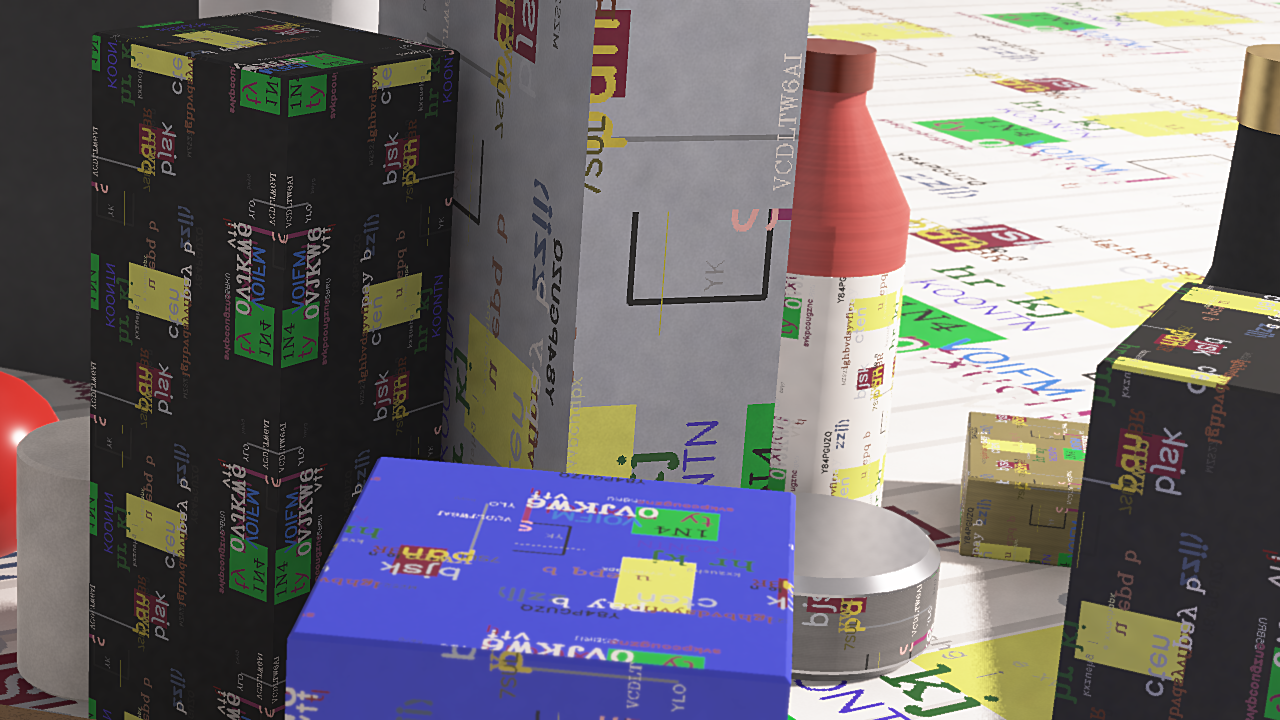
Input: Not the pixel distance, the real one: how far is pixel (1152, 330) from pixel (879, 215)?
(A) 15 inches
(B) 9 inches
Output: (A) 15 inches
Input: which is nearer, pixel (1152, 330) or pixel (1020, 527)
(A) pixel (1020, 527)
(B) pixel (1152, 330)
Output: (B) pixel (1152, 330)
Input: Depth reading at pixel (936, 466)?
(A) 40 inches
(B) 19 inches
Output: (A) 40 inches
